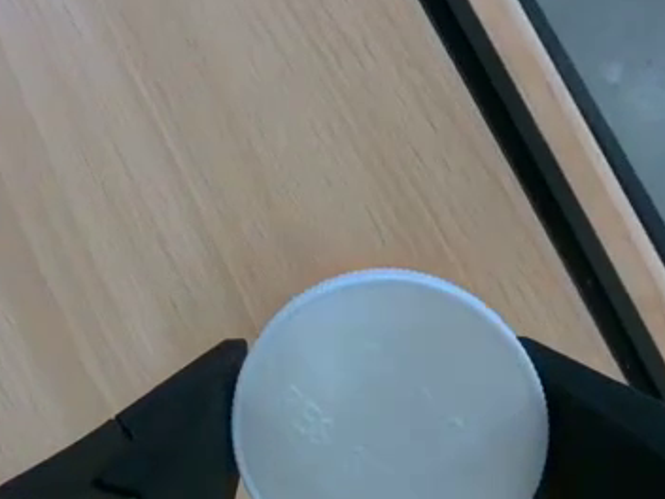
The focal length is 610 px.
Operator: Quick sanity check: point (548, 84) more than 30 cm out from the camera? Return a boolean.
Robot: false
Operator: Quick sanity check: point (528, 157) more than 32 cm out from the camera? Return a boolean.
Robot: false
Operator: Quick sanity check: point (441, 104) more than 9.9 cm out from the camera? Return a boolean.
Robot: true
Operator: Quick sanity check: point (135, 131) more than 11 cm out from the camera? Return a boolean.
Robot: true
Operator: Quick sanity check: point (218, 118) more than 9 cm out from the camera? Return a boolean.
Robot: true
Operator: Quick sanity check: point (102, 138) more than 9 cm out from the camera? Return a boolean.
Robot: true
